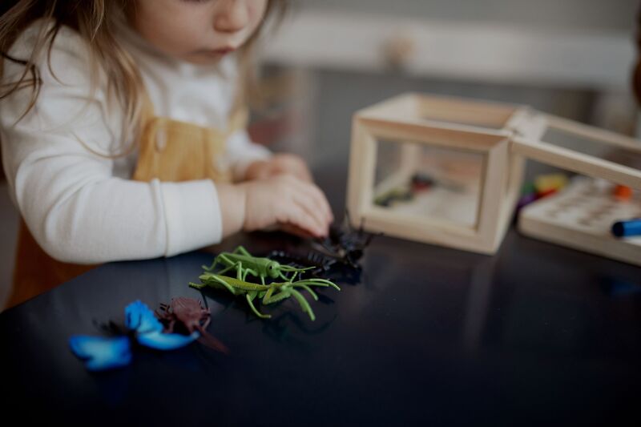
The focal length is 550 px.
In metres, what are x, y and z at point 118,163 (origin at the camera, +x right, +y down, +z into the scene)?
(-0.24, -0.06, 0.66)

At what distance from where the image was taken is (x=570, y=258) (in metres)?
0.61

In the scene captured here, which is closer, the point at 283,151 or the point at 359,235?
the point at 359,235

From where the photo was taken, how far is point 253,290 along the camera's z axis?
0.47 m

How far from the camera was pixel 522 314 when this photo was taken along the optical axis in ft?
1.59

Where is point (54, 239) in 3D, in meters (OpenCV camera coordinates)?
(-0.26, 0.03, 0.53)

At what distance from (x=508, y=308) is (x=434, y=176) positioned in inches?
14.6

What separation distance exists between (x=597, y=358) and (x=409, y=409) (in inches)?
6.8

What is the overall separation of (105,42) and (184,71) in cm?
16

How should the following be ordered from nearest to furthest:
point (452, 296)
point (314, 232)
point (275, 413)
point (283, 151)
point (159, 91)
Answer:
point (275, 413)
point (452, 296)
point (314, 232)
point (159, 91)
point (283, 151)

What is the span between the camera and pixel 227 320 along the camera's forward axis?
1.46ft

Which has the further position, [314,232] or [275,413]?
[314,232]

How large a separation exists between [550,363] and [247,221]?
329mm

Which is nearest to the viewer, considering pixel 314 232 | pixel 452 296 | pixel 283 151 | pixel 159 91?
pixel 452 296

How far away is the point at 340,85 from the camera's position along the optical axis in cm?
190

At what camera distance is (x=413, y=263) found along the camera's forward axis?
0.58m

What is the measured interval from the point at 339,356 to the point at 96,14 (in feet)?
1.37

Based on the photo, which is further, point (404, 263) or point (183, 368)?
point (404, 263)

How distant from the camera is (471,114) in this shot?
0.77 meters

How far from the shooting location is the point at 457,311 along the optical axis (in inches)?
18.9

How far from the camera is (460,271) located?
0.56 m

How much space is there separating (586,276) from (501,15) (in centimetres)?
118

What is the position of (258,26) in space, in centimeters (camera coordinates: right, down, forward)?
(-9, -26, 78)
